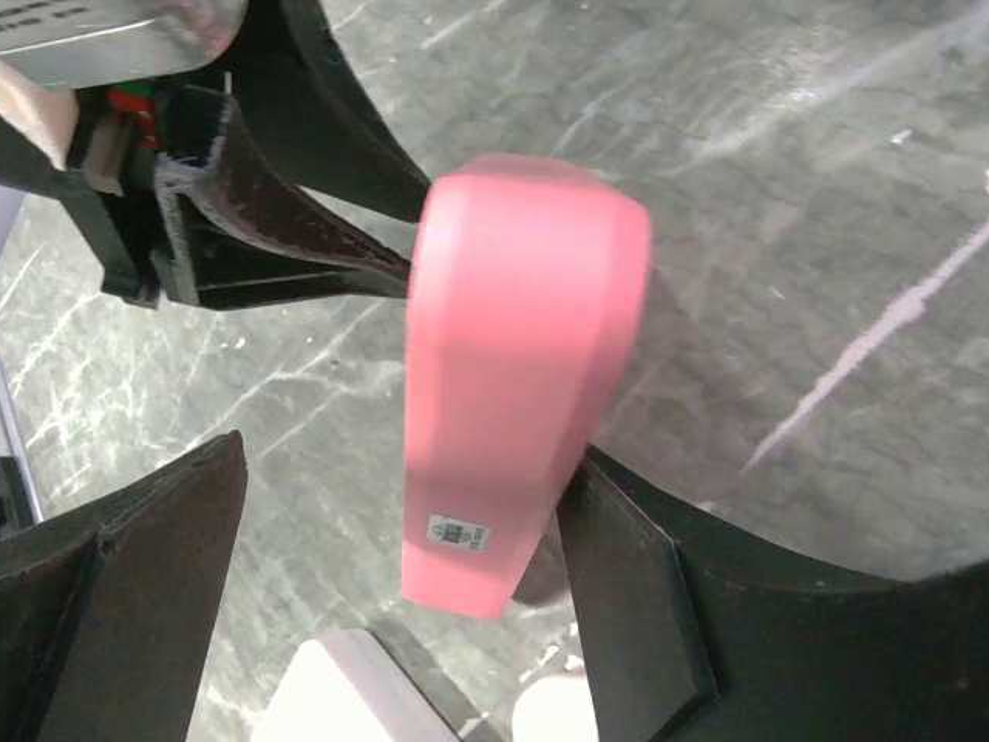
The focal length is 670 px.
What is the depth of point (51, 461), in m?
0.435
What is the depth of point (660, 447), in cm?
18.7
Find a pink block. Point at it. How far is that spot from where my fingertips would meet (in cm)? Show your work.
Where the fingertips would meet: at (400, 452), depth ~ 14.9 cm
Pink block: at (535, 238), depth ~ 8.8 cm
Forward = object depth - fingertip depth = 8.8 - 14.9 = -6.1 cm
Right of the fingertips ~ 2.0 cm
Down from the fingertips ~ -3.5 cm
Straight-line distance = sqrt(forward**2 + right**2 + down**2) = sqrt((-6.1)**2 + 2.0**2 + (-3.5)**2) = 7.3 cm
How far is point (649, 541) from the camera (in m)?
0.087
